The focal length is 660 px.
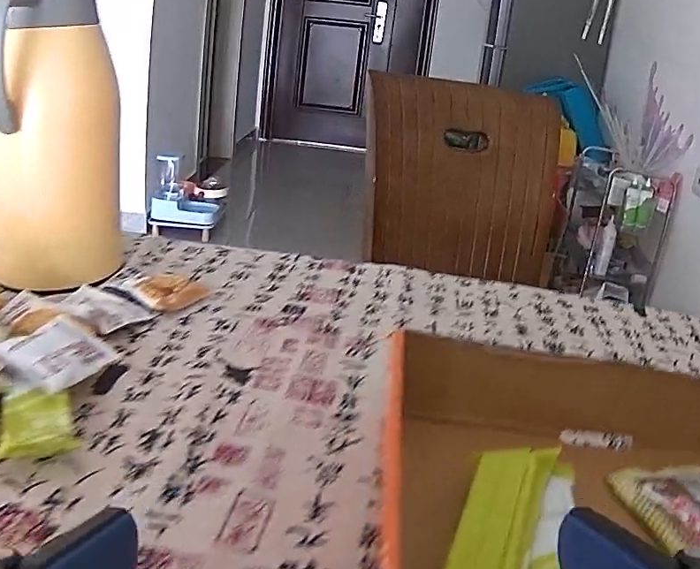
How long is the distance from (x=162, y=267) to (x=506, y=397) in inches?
15.26

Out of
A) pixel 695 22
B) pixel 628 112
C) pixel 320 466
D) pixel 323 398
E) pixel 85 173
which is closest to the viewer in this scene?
pixel 320 466

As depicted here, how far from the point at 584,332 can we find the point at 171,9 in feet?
8.70

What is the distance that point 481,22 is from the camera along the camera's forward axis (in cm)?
440.9

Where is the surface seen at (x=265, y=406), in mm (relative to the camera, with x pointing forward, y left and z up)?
(457, 59, -85)

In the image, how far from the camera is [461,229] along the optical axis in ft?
4.08

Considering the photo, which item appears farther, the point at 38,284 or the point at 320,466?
the point at 38,284

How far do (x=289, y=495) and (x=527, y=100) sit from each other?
1.07 m

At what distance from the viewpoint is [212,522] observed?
1.136 ft

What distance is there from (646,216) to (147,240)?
1.68 m

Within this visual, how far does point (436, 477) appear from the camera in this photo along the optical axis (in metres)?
0.40

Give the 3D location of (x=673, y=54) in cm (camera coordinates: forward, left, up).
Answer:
(210.7, -116.7, 86.6)

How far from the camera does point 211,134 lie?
3.92 metres

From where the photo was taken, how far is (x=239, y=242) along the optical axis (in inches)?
113.06

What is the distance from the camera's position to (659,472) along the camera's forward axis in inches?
16.36

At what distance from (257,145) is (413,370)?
423.8 cm

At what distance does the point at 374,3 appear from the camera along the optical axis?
445.8cm

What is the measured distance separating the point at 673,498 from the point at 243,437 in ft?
0.93

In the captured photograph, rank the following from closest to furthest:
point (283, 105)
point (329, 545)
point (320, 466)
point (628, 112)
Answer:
point (329, 545) → point (320, 466) → point (628, 112) → point (283, 105)

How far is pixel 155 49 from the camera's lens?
259.5cm

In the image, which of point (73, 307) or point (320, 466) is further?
point (73, 307)

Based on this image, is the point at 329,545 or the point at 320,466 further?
the point at 320,466

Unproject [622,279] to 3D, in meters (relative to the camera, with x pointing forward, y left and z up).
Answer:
(2.108, -0.921, 0.031)
